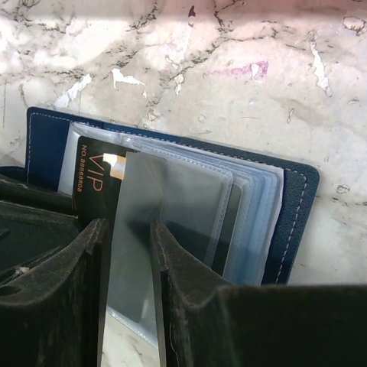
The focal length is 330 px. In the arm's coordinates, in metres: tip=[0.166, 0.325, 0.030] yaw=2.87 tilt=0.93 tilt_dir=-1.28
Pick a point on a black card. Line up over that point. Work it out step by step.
Black card: at (94, 184)
Where the gripper would land: (144, 222)
Offset right in the picture ≈ -0.029 m
Offset up in the picture ≈ 0.017 m
Picture right, in the arm's axes = (cos(yaw), sin(yaw)) = (cos(2.87), sin(2.87)) = (-0.963, 0.268)
Picture up, in the arm's axes = (-sin(yaw), cos(yaw)) = (-0.268, -0.963)
Move = offset right × picture right + offset up × picture up = -0.029 × (-0.963, 0.268) + 0.017 × (-0.268, -0.963) = (0.023, -0.024) m
New position = tip + move = (0.166, 0.325) + (0.023, -0.024) = (0.189, 0.301) m
Distance to move = √(0.023² + (-0.024)²) = 0.033 m
Lined up before the move (within 0.02 m)? 0.033 ≥ 0.02, so no
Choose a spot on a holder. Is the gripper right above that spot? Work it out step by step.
Holder: at (293, 199)
Where the gripper would land: (144, 222)
Offset right in the picture ≈ 0.064 m
Offset up in the picture ≈ 0.016 m
Picture right, in the arm's axes = (cos(yaw), sin(yaw)) = (cos(2.87), sin(2.87)) = (-0.963, 0.268)
Picture up, in the arm's axes = (-sin(yaw), cos(yaw)) = (-0.268, -0.963)
Move = offset right × picture right + offset up × picture up = 0.064 × (-0.963, 0.268) + 0.016 × (-0.268, -0.963) = (-0.066, 0.002) m
New position = tip + move = (0.166, 0.325) + (-0.066, 0.002) = (0.100, 0.327) m
Distance to move = √((-0.066)² + 0.002²) = 0.066 m
Lined up (within 0.02 m)? 0.066 ≥ 0.02, so no
